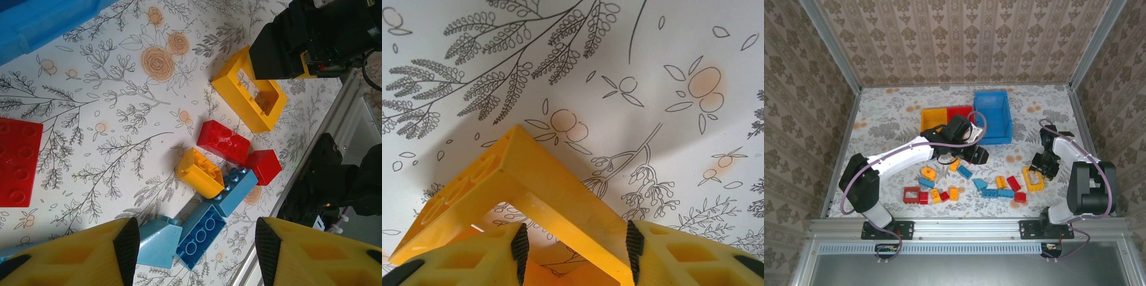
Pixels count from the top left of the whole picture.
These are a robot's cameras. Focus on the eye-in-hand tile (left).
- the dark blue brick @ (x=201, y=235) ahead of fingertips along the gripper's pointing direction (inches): 4
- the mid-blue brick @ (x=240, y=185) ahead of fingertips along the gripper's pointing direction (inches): 6
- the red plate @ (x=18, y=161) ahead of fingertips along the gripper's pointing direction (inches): 3
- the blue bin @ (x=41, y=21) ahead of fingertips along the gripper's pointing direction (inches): 4
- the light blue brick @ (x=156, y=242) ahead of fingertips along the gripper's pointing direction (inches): 3
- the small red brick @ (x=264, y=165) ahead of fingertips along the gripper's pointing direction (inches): 7
